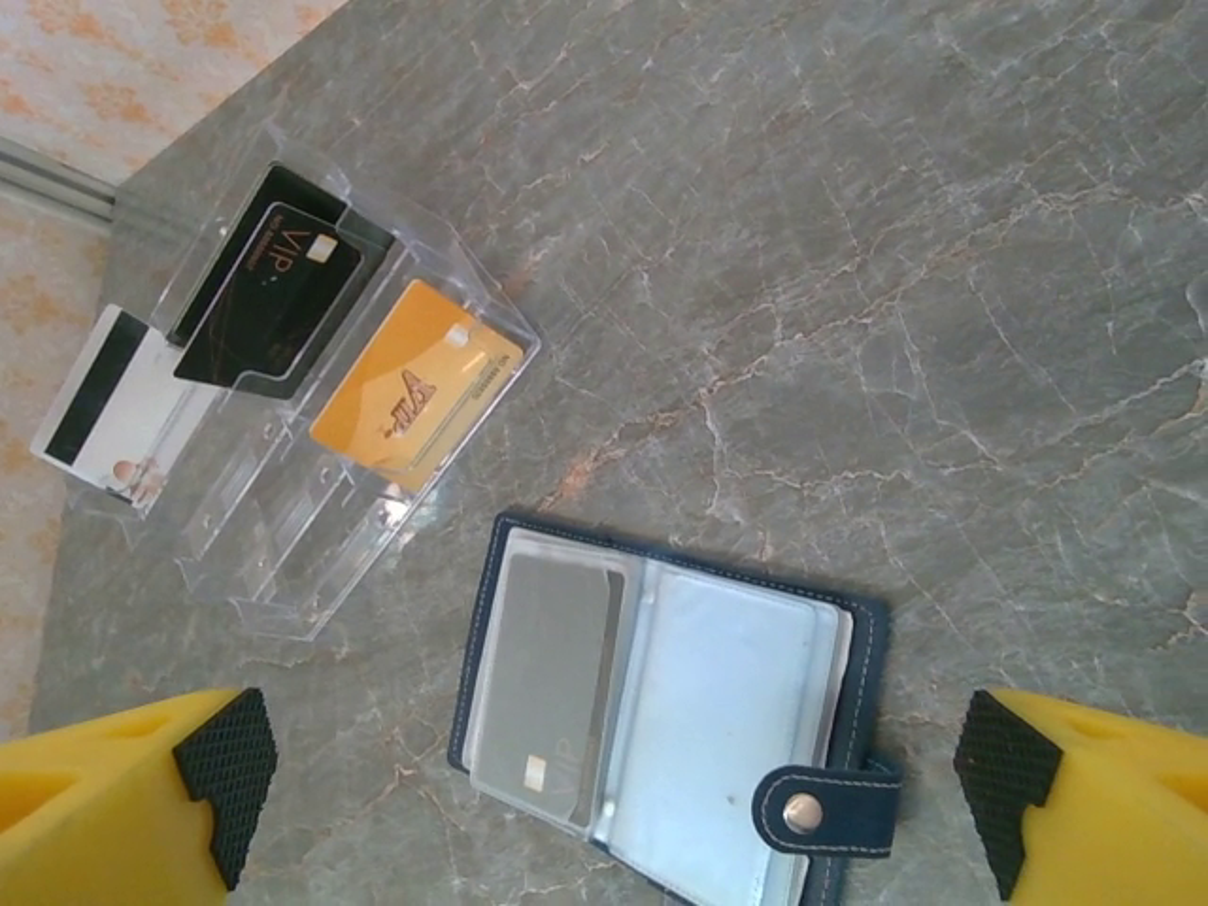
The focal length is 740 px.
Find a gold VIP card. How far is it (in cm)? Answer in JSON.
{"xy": [435, 367], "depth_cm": 31.2}
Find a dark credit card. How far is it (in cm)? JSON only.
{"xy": [257, 340], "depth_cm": 30.5}
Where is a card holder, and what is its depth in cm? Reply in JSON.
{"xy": [686, 699], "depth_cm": 23.4}
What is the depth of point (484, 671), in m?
0.285
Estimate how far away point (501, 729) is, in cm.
27.4
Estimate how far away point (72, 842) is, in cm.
6.1
